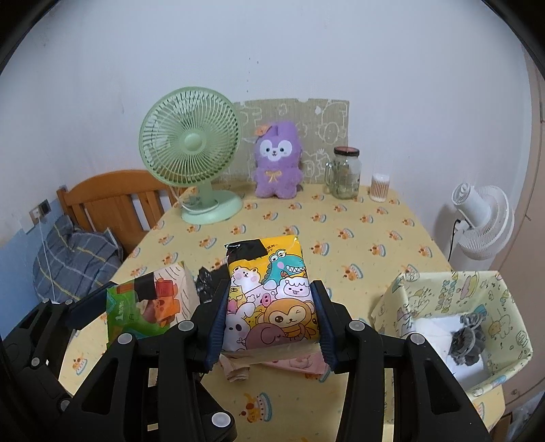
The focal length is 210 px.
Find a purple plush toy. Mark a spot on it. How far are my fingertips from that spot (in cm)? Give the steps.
Where the fingertips would meet: pixel (272, 290), depth ≈ 12.9 cm
Purple plush toy: pixel (277, 175), depth ≈ 54.8 cm
Ahead = object depth - fingertip depth = 54.8 - 12.9 = 41.9 cm
Right of the fingertips ≈ 1.6 cm
Down from the fingertips ≈ -19.1 cm
Total distance = √(ahead² + right² + down²) = √(41.9² + 1.6² + (-19.1)²) = 46.1 cm
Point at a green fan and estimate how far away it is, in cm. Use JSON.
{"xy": [190, 132], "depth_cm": 34.0}
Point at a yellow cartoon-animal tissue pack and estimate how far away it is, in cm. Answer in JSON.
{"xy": [271, 323], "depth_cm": 9.0}
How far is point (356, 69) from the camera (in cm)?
43.4
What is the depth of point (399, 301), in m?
0.171
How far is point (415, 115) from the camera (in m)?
0.475
